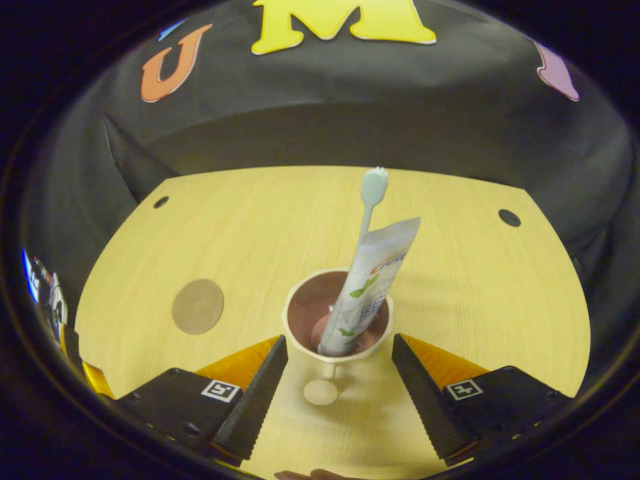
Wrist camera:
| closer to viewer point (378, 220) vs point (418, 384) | point (418, 384) |
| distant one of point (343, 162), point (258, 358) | point (343, 162) |
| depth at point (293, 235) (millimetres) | 324 |
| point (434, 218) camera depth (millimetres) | 314 |
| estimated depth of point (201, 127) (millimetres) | 376 |
